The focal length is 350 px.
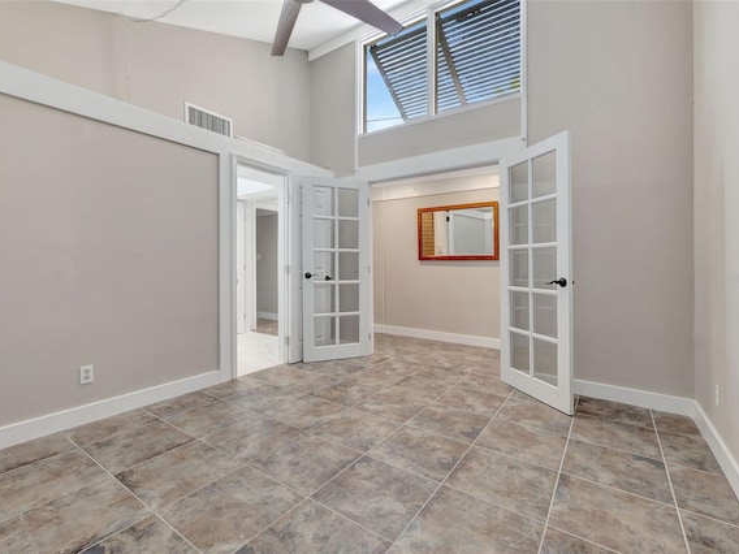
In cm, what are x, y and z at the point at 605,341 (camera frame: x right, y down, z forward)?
(185, 51, 283)

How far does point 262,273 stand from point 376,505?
6460mm

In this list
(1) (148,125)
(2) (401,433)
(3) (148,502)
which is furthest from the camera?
(1) (148,125)

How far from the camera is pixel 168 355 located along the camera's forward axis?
2774 millimetres

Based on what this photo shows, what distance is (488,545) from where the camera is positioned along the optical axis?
1319 mm

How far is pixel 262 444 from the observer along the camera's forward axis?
205cm

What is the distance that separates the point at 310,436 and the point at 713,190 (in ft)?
9.02

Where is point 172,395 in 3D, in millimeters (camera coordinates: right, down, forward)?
(-1565, 944, 2773)

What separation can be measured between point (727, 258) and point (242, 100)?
4.26 m

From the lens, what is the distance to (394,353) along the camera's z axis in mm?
4258

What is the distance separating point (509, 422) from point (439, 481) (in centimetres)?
90

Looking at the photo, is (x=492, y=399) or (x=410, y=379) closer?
(x=492, y=399)

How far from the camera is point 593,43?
282 cm

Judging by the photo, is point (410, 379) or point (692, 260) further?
point (410, 379)

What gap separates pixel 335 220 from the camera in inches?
156

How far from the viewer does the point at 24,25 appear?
2498 millimetres

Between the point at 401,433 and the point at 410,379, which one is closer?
the point at 401,433

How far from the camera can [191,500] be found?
1.55 metres

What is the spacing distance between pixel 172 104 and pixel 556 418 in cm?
415

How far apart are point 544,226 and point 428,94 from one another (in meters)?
2.00

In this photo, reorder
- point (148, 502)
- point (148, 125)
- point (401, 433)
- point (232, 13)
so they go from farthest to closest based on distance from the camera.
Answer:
1. point (232, 13)
2. point (148, 125)
3. point (401, 433)
4. point (148, 502)

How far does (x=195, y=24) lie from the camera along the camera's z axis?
11.0ft

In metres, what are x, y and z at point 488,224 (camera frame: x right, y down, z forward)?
(1.55, -0.69, 4.66)
